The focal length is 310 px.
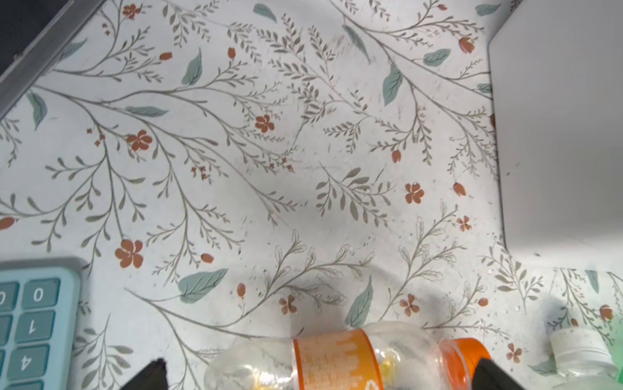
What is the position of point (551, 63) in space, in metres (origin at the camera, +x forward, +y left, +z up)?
(0.208, -0.164, 0.084)

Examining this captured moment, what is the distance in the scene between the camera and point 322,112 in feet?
0.82

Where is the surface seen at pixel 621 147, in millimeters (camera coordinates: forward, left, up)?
(156, -161, 23)

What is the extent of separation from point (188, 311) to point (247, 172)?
9.7cm

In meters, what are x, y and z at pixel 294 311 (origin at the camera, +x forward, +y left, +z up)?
(0.209, 0.011, -0.074)

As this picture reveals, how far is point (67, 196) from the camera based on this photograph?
212 mm

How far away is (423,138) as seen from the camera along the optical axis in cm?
25.5

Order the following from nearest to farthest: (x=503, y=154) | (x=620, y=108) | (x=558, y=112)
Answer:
(x=620, y=108) → (x=558, y=112) → (x=503, y=154)

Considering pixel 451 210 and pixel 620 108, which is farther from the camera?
pixel 451 210

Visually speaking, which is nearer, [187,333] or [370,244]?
[187,333]

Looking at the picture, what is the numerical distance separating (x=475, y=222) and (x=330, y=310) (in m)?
0.13

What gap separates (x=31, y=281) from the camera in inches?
7.23

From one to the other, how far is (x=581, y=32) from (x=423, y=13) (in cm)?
13.6

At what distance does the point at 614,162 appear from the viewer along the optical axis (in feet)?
0.52

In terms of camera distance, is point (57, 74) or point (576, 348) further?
point (57, 74)

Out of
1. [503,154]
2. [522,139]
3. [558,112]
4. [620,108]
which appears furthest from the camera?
[503,154]

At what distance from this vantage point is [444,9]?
0.29 metres

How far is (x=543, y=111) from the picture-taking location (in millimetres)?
211

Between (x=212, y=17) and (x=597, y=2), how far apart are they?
26.5 cm

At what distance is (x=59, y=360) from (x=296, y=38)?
0.862 ft

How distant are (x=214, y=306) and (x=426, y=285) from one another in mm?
150

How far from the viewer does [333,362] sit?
0.508 ft

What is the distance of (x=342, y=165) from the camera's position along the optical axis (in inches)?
9.47
